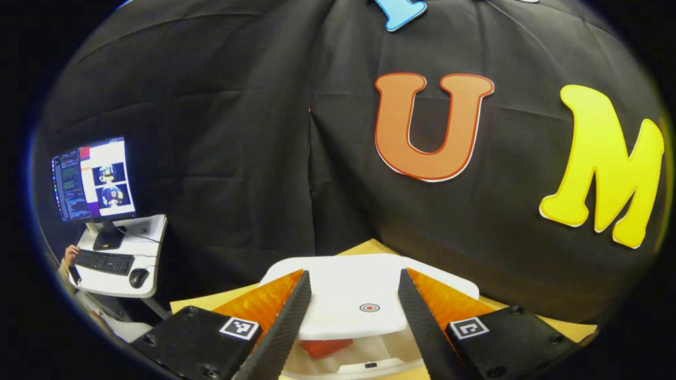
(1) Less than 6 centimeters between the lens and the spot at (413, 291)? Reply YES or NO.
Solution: NO
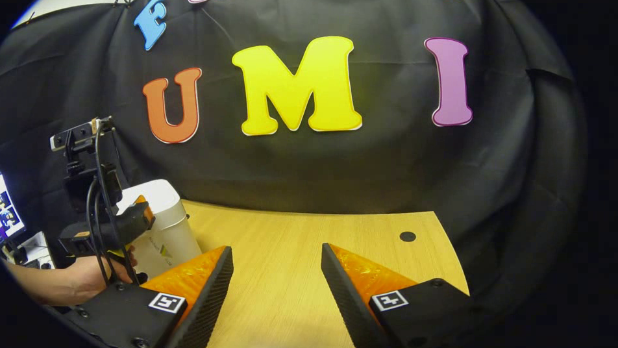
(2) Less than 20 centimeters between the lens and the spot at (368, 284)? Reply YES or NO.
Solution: YES
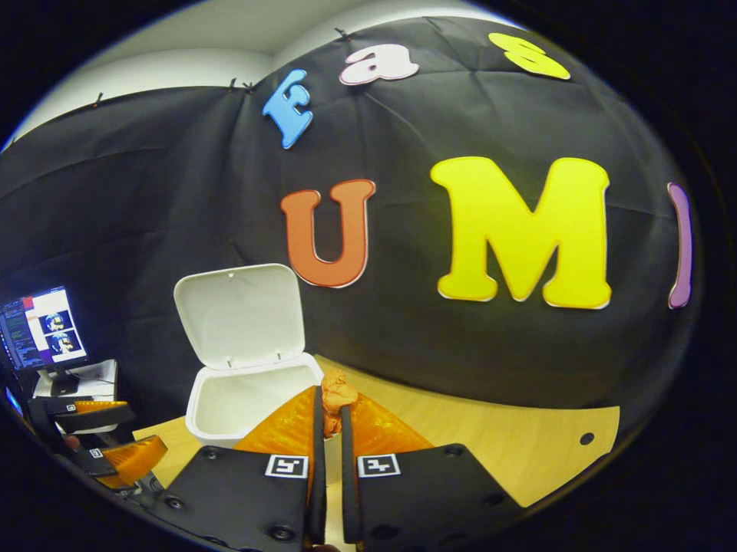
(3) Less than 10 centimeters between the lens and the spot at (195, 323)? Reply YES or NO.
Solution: NO
